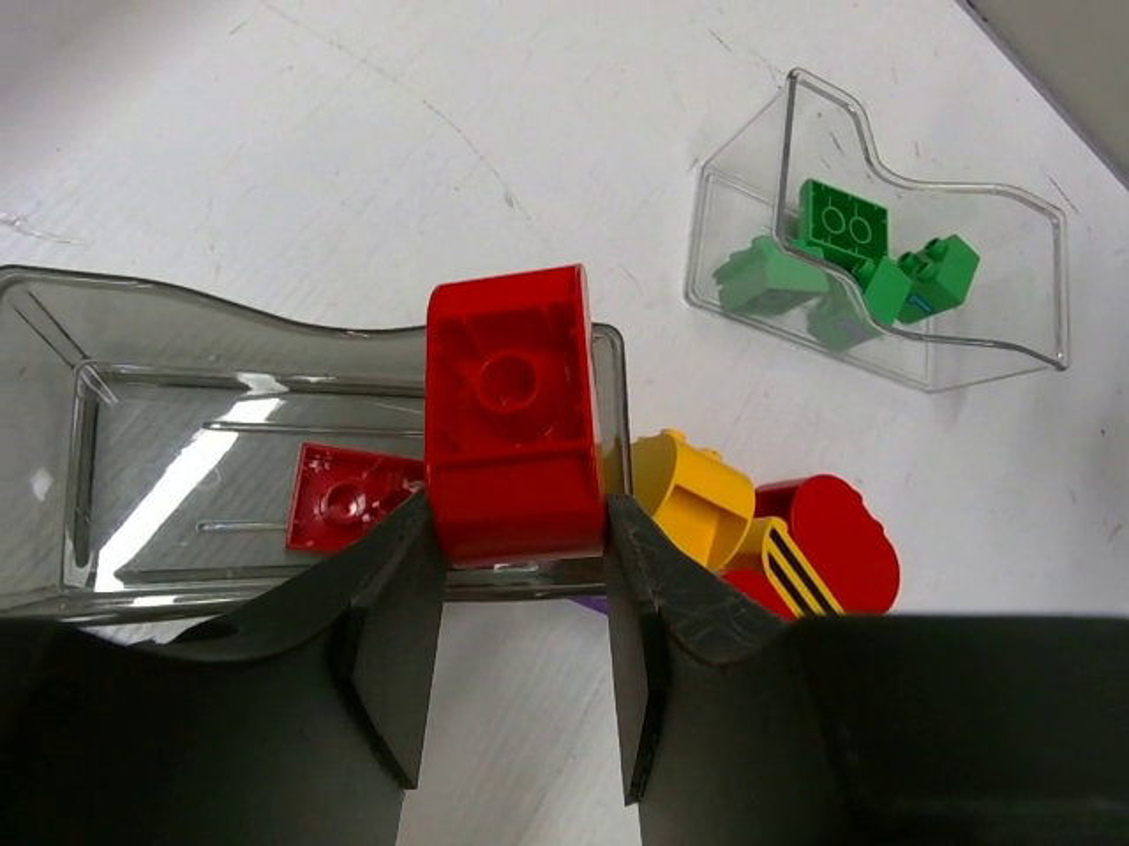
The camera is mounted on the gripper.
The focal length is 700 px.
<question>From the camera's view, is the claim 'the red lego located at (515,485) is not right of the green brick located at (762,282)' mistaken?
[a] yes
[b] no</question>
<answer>b</answer>
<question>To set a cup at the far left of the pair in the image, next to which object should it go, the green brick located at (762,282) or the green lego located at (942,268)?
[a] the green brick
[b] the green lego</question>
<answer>a</answer>
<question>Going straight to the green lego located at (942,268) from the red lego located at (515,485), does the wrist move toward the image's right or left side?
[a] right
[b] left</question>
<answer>a</answer>
